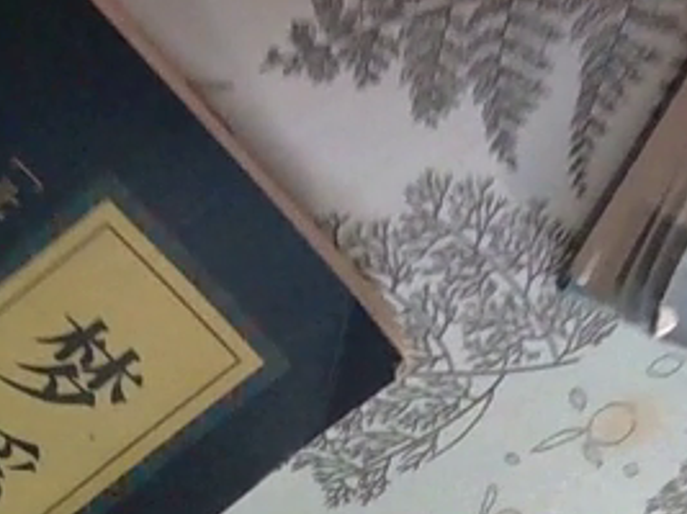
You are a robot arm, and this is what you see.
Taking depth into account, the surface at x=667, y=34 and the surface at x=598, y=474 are 80 millimetres apart.
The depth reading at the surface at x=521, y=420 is 170 millimetres.
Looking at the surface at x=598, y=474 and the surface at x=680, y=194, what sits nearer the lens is the surface at x=680, y=194.
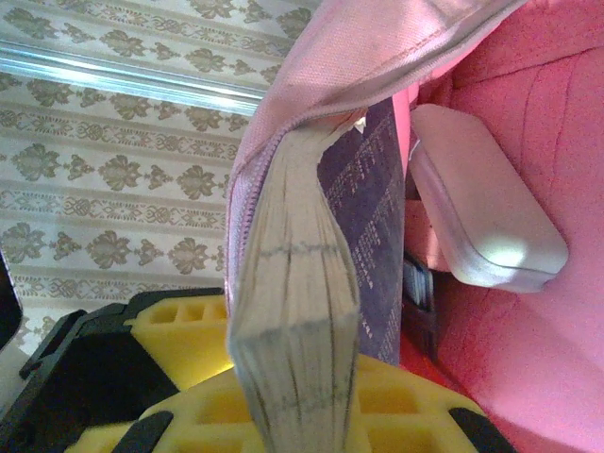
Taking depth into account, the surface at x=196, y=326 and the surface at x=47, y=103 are 716 millimetres apart.
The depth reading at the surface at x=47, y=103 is 653 millimetres.
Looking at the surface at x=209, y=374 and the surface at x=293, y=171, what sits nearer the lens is the surface at x=293, y=171.
